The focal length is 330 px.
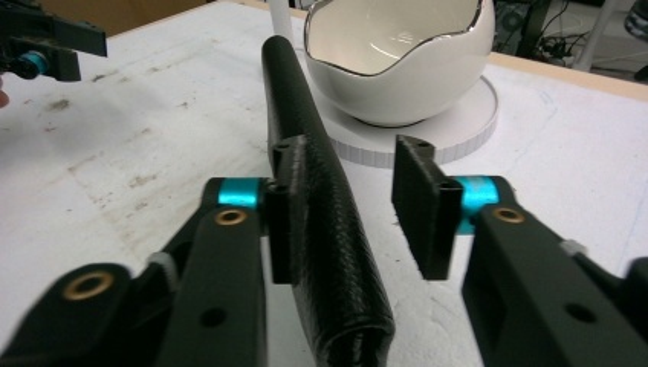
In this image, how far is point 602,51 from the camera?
1.650 m

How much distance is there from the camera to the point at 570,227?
19.6cm

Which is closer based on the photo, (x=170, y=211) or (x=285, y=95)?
(x=285, y=95)

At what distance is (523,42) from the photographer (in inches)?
58.60

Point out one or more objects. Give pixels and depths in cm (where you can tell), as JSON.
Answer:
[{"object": "bowl", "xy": [398, 61]}, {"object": "case", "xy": [321, 207], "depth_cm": 11.2}]

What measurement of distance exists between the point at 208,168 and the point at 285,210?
0.208 meters

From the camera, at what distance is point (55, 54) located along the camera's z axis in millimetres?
241

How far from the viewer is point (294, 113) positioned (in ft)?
0.595

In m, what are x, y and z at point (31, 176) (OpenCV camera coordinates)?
(-0.252, -0.005, 0.285)

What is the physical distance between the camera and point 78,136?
324mm

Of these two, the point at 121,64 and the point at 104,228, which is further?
the point at 121,64

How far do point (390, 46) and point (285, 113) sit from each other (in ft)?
0.516

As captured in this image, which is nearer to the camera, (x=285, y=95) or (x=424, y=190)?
(x=424, y=190)

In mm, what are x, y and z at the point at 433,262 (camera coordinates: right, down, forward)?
(30, 22, 90)

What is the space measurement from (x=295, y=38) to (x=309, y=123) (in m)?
0.327

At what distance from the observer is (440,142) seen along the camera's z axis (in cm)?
24.4

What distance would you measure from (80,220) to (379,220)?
0.704 ft

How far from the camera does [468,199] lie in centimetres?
8.5
